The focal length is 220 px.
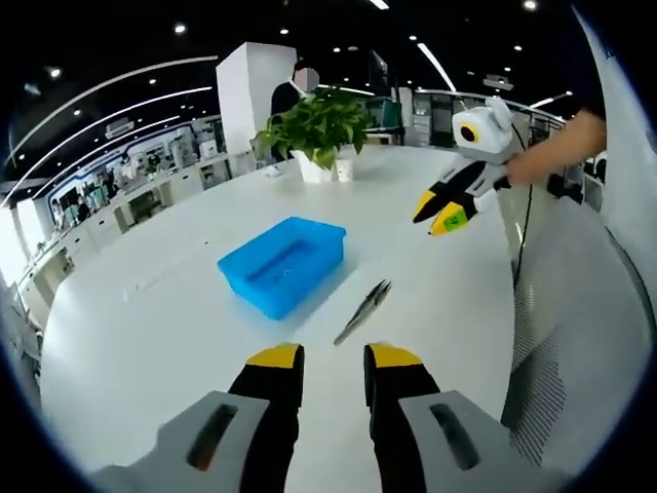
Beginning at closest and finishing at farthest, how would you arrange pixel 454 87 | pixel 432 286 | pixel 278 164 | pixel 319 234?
1. pixel 432 286
2. pixel 319 234
3. pixel 278 164
4. pixel 454 87

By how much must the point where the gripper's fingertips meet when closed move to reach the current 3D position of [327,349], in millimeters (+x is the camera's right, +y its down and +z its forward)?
(-8, 52, 100)

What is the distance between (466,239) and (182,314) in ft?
1.700

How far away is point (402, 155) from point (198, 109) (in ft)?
17.642

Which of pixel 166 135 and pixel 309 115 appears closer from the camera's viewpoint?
pixel 309 115

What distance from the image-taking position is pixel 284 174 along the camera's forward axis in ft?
3.080

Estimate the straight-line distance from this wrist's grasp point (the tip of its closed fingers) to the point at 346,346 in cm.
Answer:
11.4

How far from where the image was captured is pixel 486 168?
0.213m

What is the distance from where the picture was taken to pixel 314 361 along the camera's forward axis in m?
0.204

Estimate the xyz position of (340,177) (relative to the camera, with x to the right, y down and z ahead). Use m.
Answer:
(0.029, -0.244, 0.732)

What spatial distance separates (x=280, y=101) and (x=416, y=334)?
1.598 meters

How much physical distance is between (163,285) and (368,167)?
0.869m

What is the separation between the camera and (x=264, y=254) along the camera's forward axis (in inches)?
13.73

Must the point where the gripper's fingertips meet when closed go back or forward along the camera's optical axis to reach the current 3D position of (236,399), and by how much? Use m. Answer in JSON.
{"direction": "back", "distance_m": 0.058}

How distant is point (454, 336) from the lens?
0.675ft

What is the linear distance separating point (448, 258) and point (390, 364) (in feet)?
0.982

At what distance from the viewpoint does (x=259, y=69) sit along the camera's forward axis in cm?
221.0

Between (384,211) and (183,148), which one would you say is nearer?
(384,211)

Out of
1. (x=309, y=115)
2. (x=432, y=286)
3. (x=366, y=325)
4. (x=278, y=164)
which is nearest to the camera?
(x=366, y=325)

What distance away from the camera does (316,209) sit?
54.3 centimetres

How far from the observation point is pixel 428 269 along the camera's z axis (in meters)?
0.311

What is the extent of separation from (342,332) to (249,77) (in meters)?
3.336

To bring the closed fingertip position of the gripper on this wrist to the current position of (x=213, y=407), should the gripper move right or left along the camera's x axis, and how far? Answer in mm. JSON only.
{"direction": "left", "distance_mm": 44}

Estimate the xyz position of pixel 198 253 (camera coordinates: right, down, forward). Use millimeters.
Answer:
(-291, 14, 409)

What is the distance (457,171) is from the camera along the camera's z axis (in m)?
0.244

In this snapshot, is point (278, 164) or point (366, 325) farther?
point (278, 164)

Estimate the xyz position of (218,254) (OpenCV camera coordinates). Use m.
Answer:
(-0.232, 0.015, 0.399)
